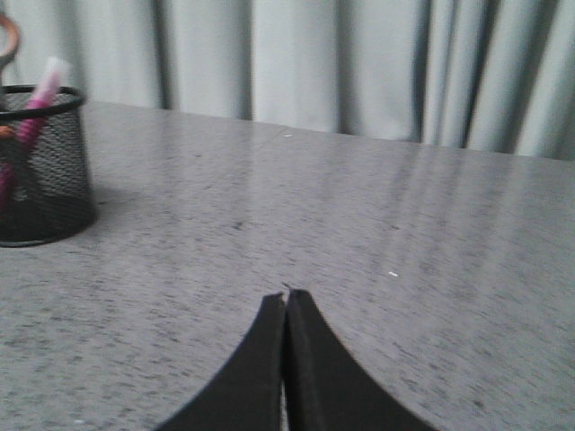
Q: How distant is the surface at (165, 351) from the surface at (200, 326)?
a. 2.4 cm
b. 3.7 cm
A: a. 2.4 cm
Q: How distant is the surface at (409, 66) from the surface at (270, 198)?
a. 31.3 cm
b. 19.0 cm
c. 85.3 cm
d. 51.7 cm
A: a. 31.3 cm
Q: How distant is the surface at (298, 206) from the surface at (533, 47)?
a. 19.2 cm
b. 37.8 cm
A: b. 37.8 cm
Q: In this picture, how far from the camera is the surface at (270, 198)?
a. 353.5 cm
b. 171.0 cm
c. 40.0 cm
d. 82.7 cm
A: c. 40.0 cm
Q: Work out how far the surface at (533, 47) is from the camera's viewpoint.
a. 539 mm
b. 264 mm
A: a. 539 mm
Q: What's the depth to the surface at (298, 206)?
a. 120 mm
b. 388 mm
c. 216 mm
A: b. 388 mm
